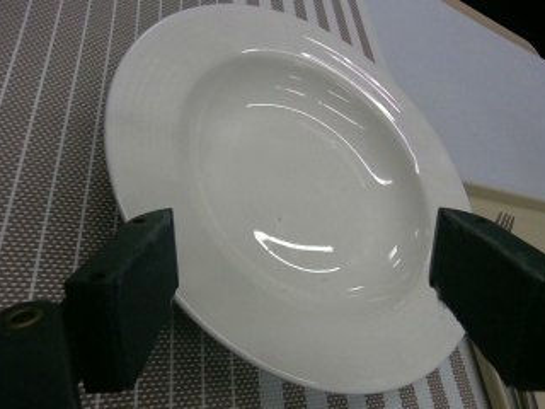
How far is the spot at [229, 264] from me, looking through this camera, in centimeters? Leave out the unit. 14.5
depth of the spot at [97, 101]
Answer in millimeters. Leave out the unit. 178
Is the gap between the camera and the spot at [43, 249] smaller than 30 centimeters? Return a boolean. True
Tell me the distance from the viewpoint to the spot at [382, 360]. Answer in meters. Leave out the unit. 0.153
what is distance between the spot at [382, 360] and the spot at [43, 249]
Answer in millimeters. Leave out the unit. 141
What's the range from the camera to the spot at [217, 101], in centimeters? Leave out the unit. 19.3
